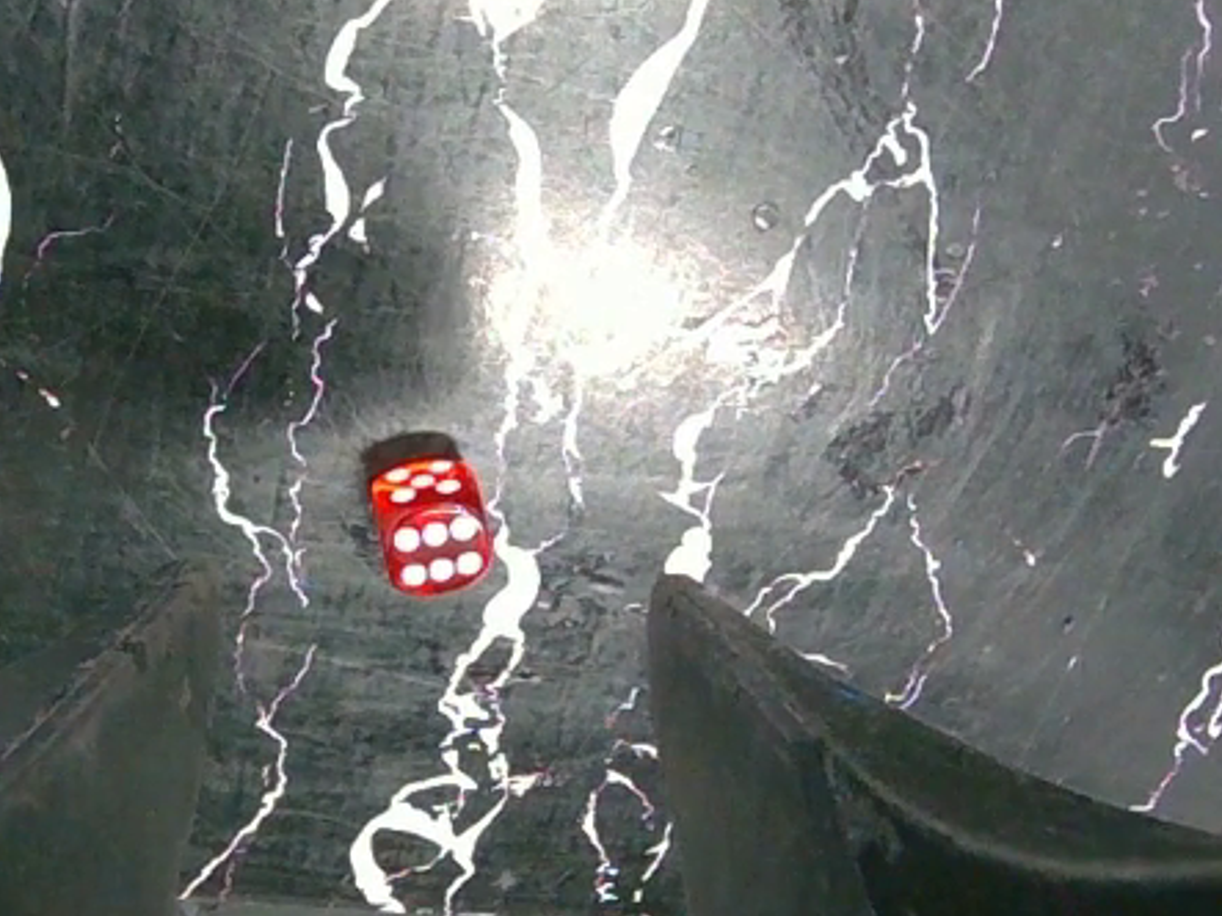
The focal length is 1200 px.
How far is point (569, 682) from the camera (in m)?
0.234
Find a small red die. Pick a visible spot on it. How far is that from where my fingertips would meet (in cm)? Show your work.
Where the fingertips would meet: at (425, 595), depth ≈ 14.9 cm
Small red die: at (428, 511), depth ≈ 19.4 cm
Forward = object depth − fingertip depth = 19.4 − 14.9 = 4.5 cm
Right of the fingertips ≈ 0.0 cm
Down from the fingertips ≈ -0.8 cm
Distance = √(forward² + right² + down²) = √(4.5² + 0.0² + (-0.8)²) = 4.6 cm
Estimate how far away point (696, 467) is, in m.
0.219
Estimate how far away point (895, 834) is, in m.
0.069
